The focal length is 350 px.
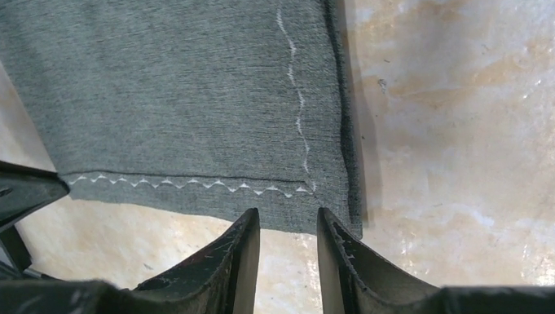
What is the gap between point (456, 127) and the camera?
0.14 meters

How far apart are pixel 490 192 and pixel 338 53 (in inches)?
3.58

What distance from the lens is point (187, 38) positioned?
0.19 meters

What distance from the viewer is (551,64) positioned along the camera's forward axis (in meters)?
0.12

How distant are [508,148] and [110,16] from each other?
0.22 meters

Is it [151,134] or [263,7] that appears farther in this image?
[151,134]

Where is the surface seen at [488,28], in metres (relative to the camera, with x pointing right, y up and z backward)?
(0.077, 0.047, -0.124)

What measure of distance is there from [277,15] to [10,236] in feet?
1.56

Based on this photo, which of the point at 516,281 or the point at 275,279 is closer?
the point at 516,281

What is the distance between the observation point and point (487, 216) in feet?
0.51

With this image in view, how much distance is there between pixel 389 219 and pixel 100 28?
0.20 meters

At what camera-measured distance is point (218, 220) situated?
0.828ft

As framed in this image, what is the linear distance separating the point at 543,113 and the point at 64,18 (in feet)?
0.86

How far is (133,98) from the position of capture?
227 millimetres

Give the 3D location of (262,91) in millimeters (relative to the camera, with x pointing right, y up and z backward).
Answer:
(-7, 33, -179)

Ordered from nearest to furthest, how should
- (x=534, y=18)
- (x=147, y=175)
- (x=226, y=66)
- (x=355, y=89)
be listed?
(x=534, y=18) < (x=355, y=89) < (x=226, y=66) < (x=147, y=175)

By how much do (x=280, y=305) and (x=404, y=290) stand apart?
220 mm

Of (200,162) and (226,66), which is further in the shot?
(200,162)

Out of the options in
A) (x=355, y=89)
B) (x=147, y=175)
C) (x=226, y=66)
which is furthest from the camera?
(x=147, y=175)

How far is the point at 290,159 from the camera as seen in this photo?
0.616 feet

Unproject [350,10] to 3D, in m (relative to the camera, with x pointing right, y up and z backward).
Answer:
(0.030, 0.060, -0.145)

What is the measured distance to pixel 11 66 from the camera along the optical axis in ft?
0.86

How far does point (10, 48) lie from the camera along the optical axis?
0.840 ft
